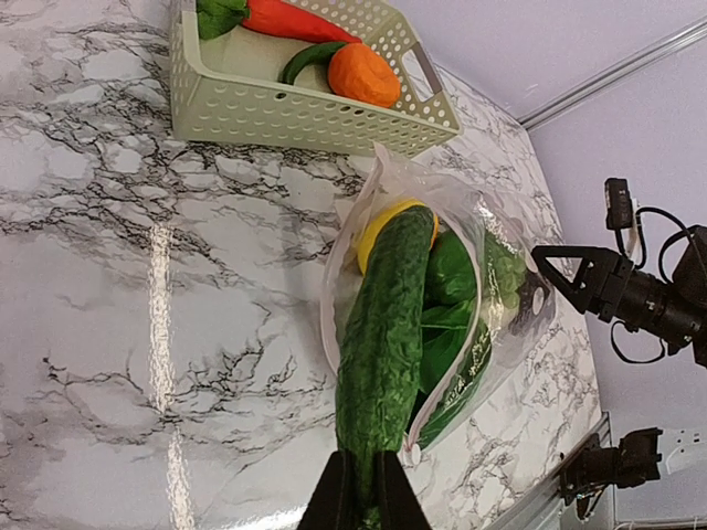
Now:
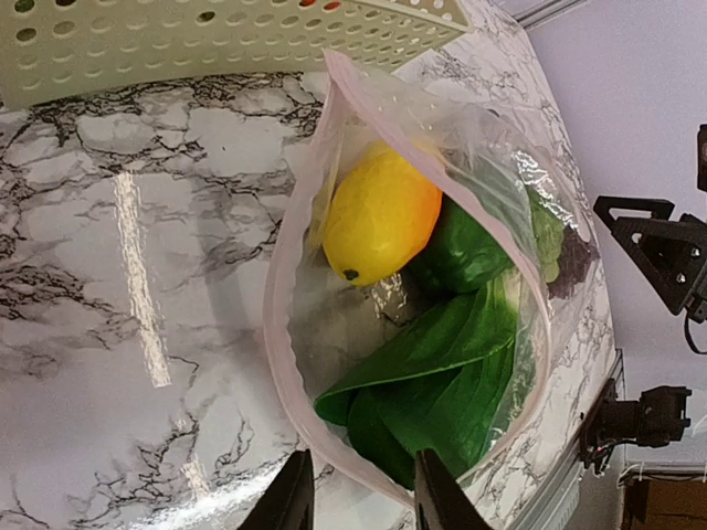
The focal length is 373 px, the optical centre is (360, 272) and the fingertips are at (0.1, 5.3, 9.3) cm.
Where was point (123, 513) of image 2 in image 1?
[199, 396]
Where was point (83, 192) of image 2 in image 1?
[217, 198]
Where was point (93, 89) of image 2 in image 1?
[226, 141]
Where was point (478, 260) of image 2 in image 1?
[455, 280]
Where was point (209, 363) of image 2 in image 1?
[277, 314]
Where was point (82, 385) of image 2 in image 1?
[197, 305]
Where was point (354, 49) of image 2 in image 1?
[383, 142]
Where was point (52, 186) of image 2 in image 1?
[198, 189]
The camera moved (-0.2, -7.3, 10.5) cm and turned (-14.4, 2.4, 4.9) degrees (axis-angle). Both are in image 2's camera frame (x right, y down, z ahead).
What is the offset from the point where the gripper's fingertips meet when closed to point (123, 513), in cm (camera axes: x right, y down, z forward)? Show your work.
In image 1: (199, 396)
Lens distortion: too large to triangulate
Depth by eye ≈ 11.7 cm
Right of the camera ≈ -10.4 cm
Down from the camera ≈ 10.6 cm
From the fingertips = (right, down, depth) − fingertips = (-10.4, 10.6, 11.7) − (0.1, 5.3, 9.3) = (-10.5, 5.3, 2.4) cm
Would the fingertips close on that exact spot? no
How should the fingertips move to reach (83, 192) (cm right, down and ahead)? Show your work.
In image 1: (217, 198)
Lens distortion: too large to triangulate
Depth by eye ≈ 13.2 cm
Right of the camera ≈ -12.3 cm
Down from the camera ≈ -3.6 cm
From the fingertips = (right, down, depth) − fingertips = (-12.3, -3.6, 13.2) − (0.1, 5.3, 9.3) = (-12.4, -8.9, 3.9) cm
Would the fingertips close on that exact spot? no
